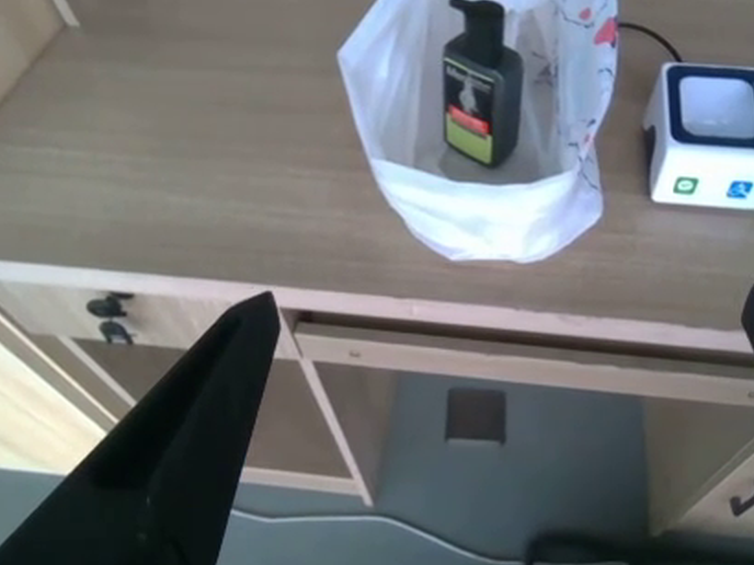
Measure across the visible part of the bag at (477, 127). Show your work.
True size ~ 17.9 cm
Endpoints: (355, 127), (600, 127)
Size in pixels = 600 - 355 = 245 px
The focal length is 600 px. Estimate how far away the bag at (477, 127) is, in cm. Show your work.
Depth = focal length * true size / size in pixels = 600 * 17.9 / 245 = 43.8 cm
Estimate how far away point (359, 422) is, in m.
0.89
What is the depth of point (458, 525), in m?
1.07
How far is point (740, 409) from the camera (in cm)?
72.4
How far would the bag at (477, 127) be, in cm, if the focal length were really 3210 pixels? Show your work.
Depth = focal length * true size / size in pixels = 3210 * 17.9 / 245 = 234.5 cm
